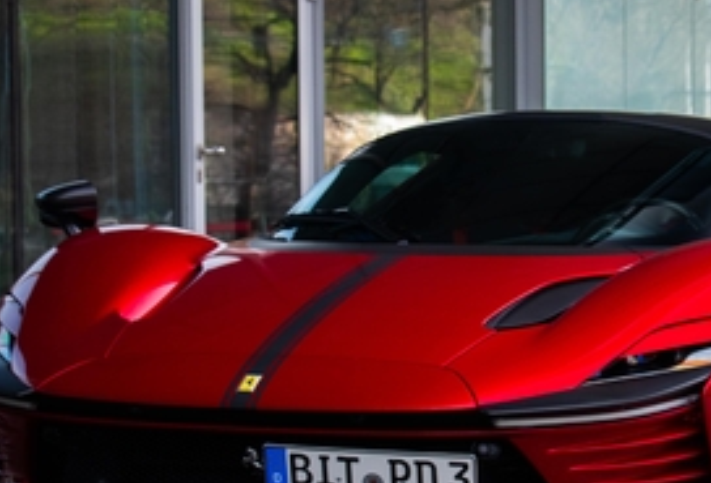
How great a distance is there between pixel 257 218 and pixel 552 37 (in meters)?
3.21

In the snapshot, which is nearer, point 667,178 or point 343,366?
point 343,366

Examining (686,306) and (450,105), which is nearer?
(686,306)

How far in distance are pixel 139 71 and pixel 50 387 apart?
19.5ft

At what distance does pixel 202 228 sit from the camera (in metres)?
10.8

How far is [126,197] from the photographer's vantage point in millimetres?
10396

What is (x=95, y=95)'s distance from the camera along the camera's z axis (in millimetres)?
10147

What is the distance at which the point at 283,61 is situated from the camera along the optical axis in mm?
11493

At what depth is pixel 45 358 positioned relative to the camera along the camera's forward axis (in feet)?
15.6

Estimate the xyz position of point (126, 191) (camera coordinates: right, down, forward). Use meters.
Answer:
(-1.14, -0.25, 10.40)

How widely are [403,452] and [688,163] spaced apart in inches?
63.8

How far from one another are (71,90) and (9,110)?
1.54ft

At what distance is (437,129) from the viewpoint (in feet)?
19.5

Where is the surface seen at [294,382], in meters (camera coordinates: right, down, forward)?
(-0.13, 0.30, 4.38)

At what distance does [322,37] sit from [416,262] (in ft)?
22.5

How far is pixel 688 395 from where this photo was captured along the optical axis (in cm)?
435

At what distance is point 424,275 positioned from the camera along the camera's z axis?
4.94 metres

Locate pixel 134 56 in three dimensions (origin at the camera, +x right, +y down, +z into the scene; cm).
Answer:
(-110, -93, 1039)

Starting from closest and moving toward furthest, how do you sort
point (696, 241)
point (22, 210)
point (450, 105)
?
point (696, 241) < point (22, 210) < point (450, 105)

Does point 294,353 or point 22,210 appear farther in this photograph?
point 22,210

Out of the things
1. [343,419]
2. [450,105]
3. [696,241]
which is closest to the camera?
[343,419]

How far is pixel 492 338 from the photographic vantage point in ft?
14.8

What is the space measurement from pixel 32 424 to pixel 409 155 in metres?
1.62
